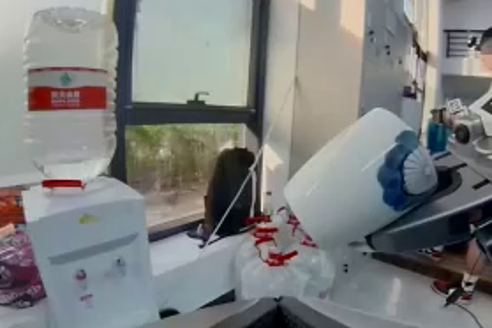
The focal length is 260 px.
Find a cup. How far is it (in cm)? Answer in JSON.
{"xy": [372, 171], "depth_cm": 16.5}
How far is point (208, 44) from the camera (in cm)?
145.4
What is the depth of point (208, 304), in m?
1.313
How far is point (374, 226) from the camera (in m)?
0.178
